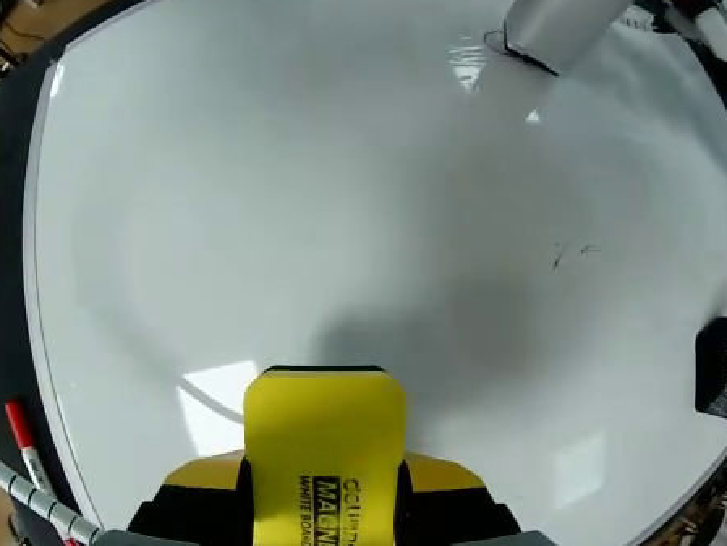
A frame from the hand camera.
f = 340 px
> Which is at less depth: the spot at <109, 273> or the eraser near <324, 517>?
eraser near <324, 517>
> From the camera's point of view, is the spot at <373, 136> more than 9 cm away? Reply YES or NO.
YES
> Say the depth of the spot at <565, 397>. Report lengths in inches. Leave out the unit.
6.6
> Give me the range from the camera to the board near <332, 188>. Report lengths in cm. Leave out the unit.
17.4
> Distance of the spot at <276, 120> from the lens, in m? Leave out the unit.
0.178
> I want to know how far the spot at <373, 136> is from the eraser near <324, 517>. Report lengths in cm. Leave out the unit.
17.8
